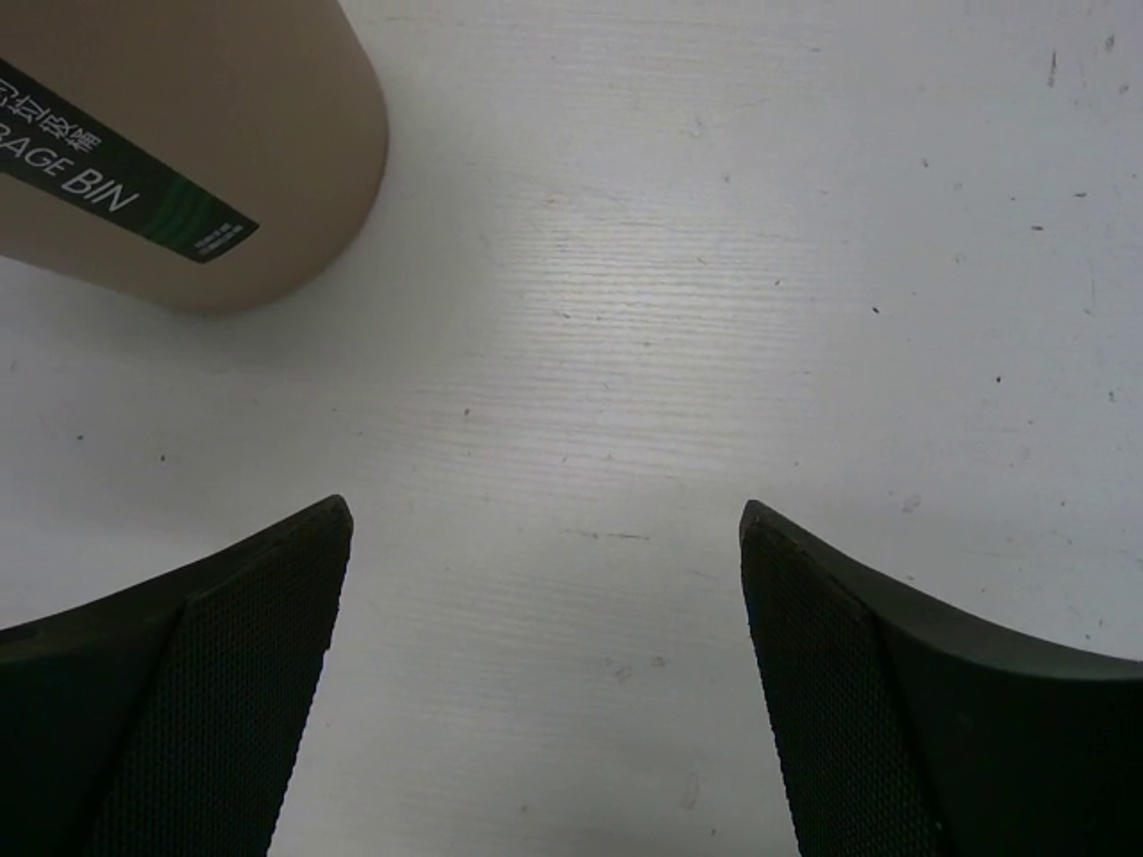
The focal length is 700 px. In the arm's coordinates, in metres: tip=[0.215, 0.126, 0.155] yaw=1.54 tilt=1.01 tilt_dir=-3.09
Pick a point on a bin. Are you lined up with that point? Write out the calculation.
Bin: at (197, 143)
Going straight down, the gripper lands at: (602, 521)
Gap right in the picture ≈ -0.110 m
Gap up in the picture ≈ 0.110 m
Picture right, in the arm's axes = (cos(yaw), sin(yaw)) = (cos(1.54), sin(1.54)) = (0.031, 1.000)
Picture up, in the arm's axes = (-sin(yaw), cos(yaw)) = (-1.000, 0.031)
Move = gap right × picture right + gap up × picture up = -0.110 × (0.031, 1.000) + 0.110 × (-1.000, 0.031) = (-0.113, -0.107) m
Goal = tip + move = (0.215, 0.126) + (-0.113, -0.107) = (0.102, 0.019) m
Distance to move = √((-0.113)² + (-0.107)²) = 0.156 m
Lined up (within 0.02 m)? 0.156 ≥ 0.02, so no
